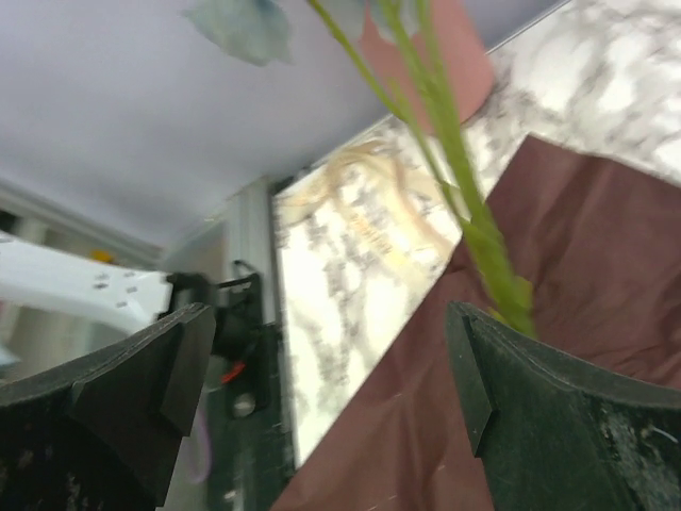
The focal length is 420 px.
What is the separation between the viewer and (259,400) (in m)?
0.514

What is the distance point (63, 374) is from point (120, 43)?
56.3 cm

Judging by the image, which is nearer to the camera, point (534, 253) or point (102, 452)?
point (102, 452)

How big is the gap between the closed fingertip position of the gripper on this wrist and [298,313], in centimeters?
40.3

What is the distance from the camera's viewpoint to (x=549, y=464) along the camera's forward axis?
2.89 inches

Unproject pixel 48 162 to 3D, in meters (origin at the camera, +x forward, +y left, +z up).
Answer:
(0.629, 0.451, 0.147)

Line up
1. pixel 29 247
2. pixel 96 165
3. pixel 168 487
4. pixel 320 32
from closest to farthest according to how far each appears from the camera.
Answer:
pixel 168 487
pixel 29 247
pixel 320 32
pixel 96 165

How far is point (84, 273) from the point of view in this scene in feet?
1.368

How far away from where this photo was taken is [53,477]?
6.8 centimetres

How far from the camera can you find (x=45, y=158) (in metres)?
0.623

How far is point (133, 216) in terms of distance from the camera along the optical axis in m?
0.753

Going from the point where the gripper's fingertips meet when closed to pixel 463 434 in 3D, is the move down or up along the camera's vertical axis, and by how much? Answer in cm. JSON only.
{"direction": "down", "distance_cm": 13.4}

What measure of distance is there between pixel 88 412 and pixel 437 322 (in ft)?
1.191

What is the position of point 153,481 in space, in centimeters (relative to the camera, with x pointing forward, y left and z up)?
(10.1, 4.7, -5.5)

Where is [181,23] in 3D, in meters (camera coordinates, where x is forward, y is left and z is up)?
(0.505, 0.199, 0.288)

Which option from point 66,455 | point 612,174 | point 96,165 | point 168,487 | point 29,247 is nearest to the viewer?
point 66,455

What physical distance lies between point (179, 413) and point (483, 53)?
0.496 metres

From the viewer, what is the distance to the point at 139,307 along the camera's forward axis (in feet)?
1.433

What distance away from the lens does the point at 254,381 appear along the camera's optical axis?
1.735 ft

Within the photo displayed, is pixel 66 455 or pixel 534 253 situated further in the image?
pixel 534 253

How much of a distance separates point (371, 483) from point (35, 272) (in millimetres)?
373

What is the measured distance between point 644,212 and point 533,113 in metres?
0.173

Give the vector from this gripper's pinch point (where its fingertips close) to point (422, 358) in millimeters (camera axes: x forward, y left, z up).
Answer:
(258, -83, -78)

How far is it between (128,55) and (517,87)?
1.587 ft

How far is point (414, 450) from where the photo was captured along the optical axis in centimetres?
37.9

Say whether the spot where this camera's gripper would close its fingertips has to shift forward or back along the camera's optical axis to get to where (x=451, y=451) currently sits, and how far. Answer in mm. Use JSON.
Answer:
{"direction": "forward", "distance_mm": 211}
